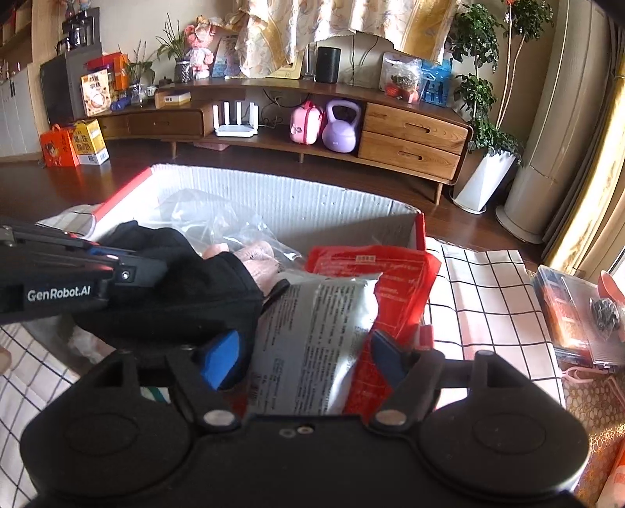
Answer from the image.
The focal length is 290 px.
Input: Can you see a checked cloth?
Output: yes
